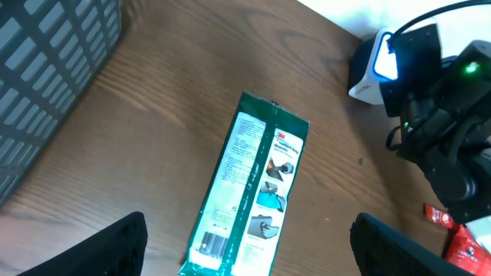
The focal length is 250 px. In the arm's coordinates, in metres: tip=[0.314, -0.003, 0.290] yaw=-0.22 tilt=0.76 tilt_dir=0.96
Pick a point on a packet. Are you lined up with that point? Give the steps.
Packet: pixel (235, 234)
Spot straight below the gripper: (177, 204)
Offset right in the image ≈ 0.087 m
Offset up in the image ≈ -0.043 m
Image right, in the arm's axes = (cos(yaw), sin(yaw)) = (cos(-0.22), sin(-0.22)) = (0.976, -0.218)
Image up, in the arm's axes = (-sin(yaw), cos(yaw)) = (0.218, 0.976)
Move = offset right · image right + offset up · image up = 0.087 · (0.976, -0.218) + (-0.043) · (0.218, 0.976) = (0.076, -0.061) m
Target = tip + move = (0.314, -0.003) + (0.076, -0.061) = (0.390, -0.064) m
Distance to move = √(0.076² + (-0.061)²) = 0.097 m
Lined up (within 0.02 m)? 0.097 ≥ 0.02, so no
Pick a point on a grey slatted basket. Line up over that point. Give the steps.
Grey slatted basket: pixel (60, 33)
Spot straight below the gripper: (177, 204)
Offset right in the image ≈ -0.120 m
Offset up in the image ≈ 0.144 m
Image right, in the arm's axes = (cos(yaw), sin(yaw)) = (cos(-0.22), sin(-0.22)) = (0.976, -0.218)
Image up, in the arm's axes = (-sin(yaw), cos(yaw)) = (0.218, 0.976)
Move = offset right · image right + offset up · image up = -0.120 · (0.976, -0.218) + 0.144 · (0.218, 0.976) = (-0.086, 0.167) m
Target = tip + move = (0.314, -0.003) + (-0.086, 0.167) = (0.228, 0.164) m
Distance to move = √((-0.086)² + 0.167²) = 0.188 m
Lined up already (within 0.02 m)? 0.188 ≥ 0.02, so no
